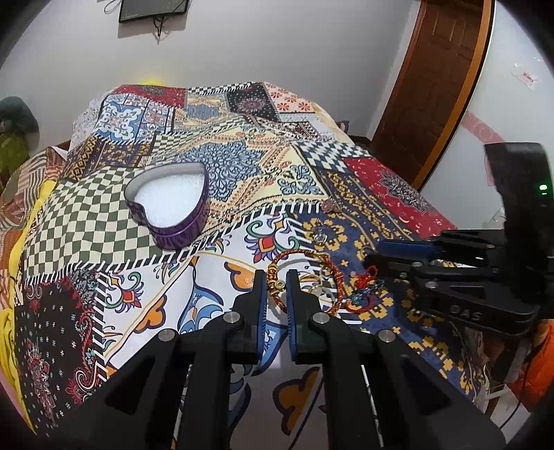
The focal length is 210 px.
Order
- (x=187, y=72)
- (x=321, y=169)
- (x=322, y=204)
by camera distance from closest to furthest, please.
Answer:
1. (x=322, y=204)
2. (x=321, y=169)
3. (x=187, y=72)

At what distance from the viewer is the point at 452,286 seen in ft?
0.300

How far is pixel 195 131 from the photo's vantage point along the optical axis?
1.404 feet

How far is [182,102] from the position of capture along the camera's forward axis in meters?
0.542

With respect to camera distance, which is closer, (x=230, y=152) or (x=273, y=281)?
(x=273, y=281)

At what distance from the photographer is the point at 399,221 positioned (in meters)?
0.242

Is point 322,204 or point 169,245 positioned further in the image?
point 322,204

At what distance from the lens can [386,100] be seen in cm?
168.1

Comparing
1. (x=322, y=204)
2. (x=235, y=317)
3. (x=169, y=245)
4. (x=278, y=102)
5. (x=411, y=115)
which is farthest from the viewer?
(x=411, y=115)

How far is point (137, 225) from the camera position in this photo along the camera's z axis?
202 millimetres

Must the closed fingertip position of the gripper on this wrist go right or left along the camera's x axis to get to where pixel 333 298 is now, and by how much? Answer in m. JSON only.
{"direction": "right", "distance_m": 0.040}

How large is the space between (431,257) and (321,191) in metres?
0.141

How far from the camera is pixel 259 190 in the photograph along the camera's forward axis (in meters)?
0.229

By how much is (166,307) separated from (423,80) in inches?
86.89

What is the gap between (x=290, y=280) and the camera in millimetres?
110

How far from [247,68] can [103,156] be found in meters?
1.217

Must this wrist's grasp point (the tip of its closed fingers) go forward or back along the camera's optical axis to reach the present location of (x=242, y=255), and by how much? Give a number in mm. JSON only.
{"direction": "forward", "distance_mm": 31}

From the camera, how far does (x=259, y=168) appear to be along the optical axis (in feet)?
0.861

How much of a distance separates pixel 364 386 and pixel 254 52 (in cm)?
153.7

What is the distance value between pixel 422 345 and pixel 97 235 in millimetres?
316

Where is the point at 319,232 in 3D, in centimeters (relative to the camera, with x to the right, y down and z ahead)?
(3.8, 0.9, 19.1)

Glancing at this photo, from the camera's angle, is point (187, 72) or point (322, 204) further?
point (187, 72)

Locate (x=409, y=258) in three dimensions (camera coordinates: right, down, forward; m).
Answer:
(0.094, 0.026, 0.130)

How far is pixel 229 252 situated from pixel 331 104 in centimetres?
185.8

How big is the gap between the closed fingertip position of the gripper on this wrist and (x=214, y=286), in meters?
0.048

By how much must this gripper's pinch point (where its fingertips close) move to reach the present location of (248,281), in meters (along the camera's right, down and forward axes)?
(-0.020, 0.006, 0.015)

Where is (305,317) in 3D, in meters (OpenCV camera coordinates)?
(0.011, 0.040, 0.082)
